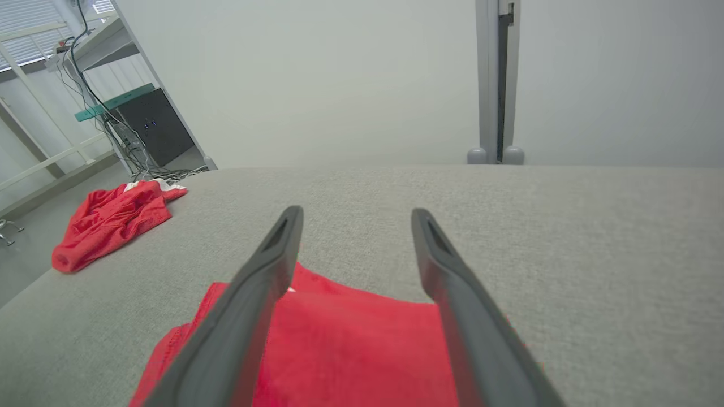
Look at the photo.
Input: Tell me how much more distant the dark box located at column 153, row 125 is than the spot at column 663, row 161. (Unit: inches)
Output: The difference in camera distance, the dark box located at column 153, row 125 minus the spot at column 663, row 161, is 56.1 inches.
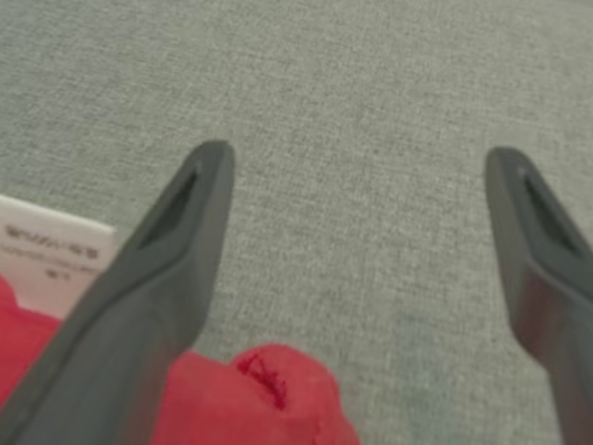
Input: Tell me how much more distant the small white label located at column 49, row 253 is than the spot at column 546, row 306. (Unit: inches)
Output: The difference in camera distance, the small white label located at column 49, row 253 minus the spot at column 546, row 306, is 1.5 inches.
